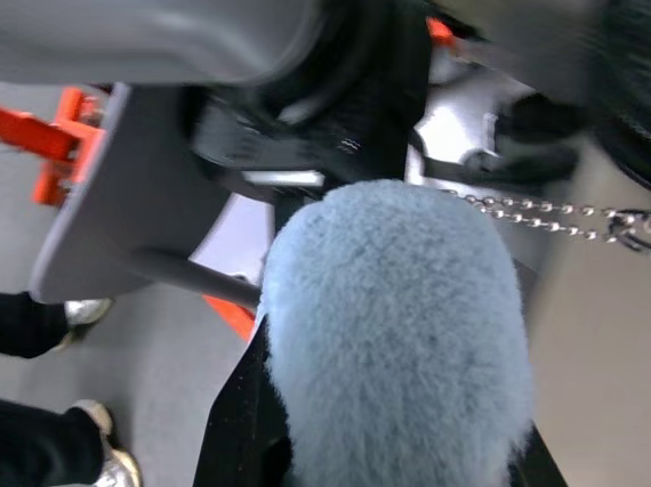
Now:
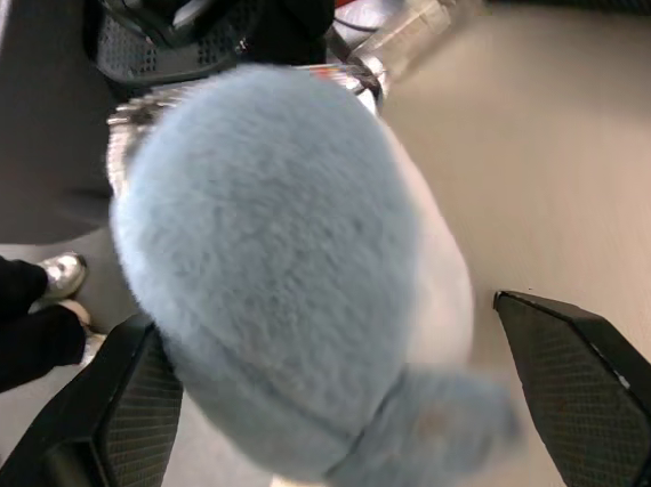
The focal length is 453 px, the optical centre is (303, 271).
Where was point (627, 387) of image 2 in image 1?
on the gripper
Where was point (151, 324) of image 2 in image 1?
on the gripper
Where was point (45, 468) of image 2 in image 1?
on the gripper
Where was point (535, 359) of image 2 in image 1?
on the gripper
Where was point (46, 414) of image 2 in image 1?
on the gripper
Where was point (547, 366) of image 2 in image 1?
on the gripper
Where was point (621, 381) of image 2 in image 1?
on the gripper
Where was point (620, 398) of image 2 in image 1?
on the gripper
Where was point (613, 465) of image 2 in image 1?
on the gripper
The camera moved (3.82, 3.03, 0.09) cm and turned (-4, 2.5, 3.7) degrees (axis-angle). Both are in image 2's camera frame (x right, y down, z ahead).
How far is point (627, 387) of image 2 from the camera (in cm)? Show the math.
Match in image 1: it moves with the camera, so can't triangulate
Depth by eye ≈ 6.5 cm
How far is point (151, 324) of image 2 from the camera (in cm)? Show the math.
Match in image 1: it moves with the camera, so can't triangulate
Depth by eye ≈ 7.3 cm
